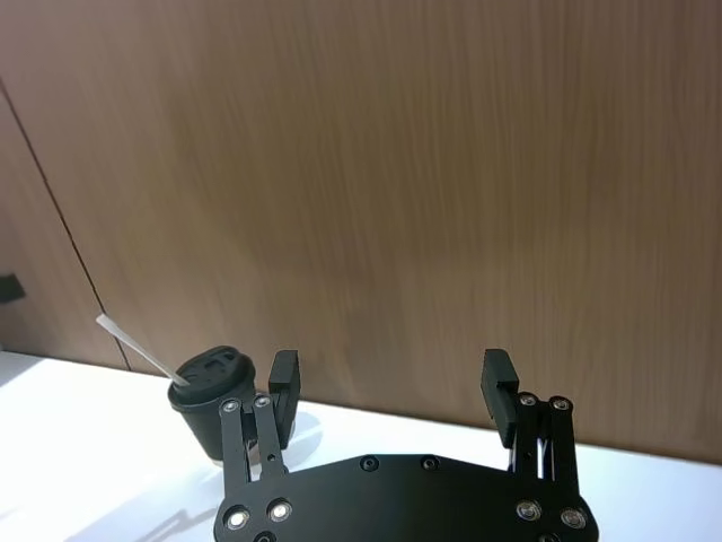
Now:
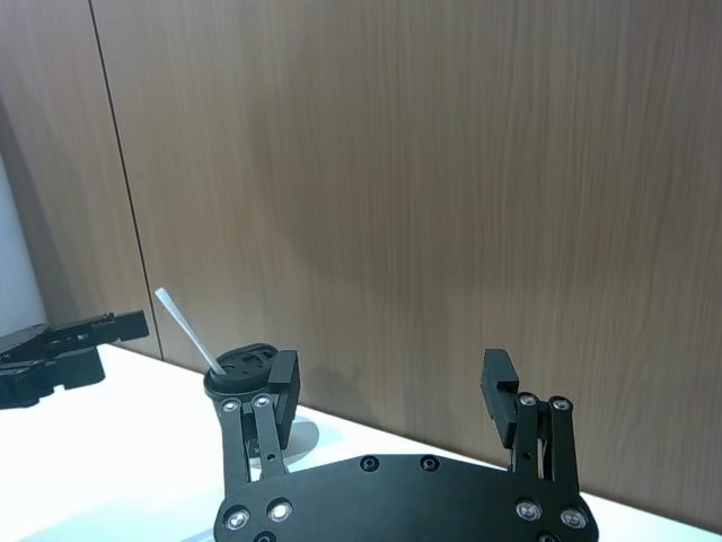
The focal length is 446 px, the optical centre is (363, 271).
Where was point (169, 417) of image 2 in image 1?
[144, 429]
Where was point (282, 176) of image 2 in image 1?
[212, 173]
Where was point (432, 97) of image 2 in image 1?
[349, 75]
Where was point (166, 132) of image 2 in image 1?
[81, 140]
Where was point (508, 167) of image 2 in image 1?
[436, 140]
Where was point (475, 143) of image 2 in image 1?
[400, 119]
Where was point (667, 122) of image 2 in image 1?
[583, 78]
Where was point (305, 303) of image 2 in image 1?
[259, 297]
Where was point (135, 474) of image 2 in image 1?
[118, 495]
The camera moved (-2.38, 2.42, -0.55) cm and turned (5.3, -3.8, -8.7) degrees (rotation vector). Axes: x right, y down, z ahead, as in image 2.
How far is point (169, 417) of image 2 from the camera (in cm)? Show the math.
In image 1: (144, 429)
Lens distortion: small
Without the rotation = (144, 429) rotated by (-5.3, 3.8, 8.7) degrees = (149, 438)
Shift in y = 438 - 417 = 21 px
Pixels from centre = 438 - 271 = 167 px
Depth = (focal length × move down - pixels from centre × move ahead) / shift = (446 × 2.42 - 167 × (-0.55)) / 21 = (1079.32 - (-91.85)) / 21 = 1171.17 / 21 = 55.8 cm
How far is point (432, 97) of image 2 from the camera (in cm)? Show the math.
In image 1: (349, 75)
Lens distortion: small
Without the rotation = (349, 75) rotated by (-5.3, 3.8, 8.7) degrees = (404, 124)
Shift in x = 404 - 432 = -28 px
Pixels from centre = 404 - 363 = 41 px
Depth = (focal length × move right - pixels from centre × move ahead) / shift = (446 × (-2.38) - 41 × (-0.55)) / (-28) = (-1061.48 - (-22.55)) / (-28) = -1038.93 / (-28) = 37.1 cm
